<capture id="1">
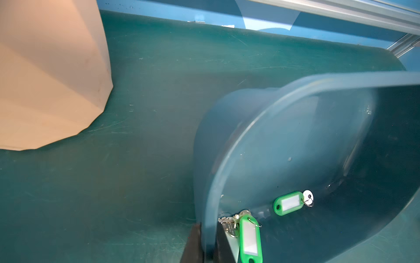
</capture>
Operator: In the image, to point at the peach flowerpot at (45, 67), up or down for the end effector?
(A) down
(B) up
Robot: B
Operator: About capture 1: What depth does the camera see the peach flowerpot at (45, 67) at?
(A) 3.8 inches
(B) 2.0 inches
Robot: A
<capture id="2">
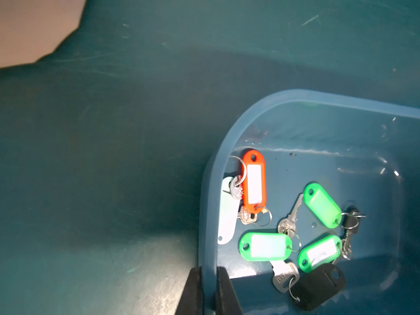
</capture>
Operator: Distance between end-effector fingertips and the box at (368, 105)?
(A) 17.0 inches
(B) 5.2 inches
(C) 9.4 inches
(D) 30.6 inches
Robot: B
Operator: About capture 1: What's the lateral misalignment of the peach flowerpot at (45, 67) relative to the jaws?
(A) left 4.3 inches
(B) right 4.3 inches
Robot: A
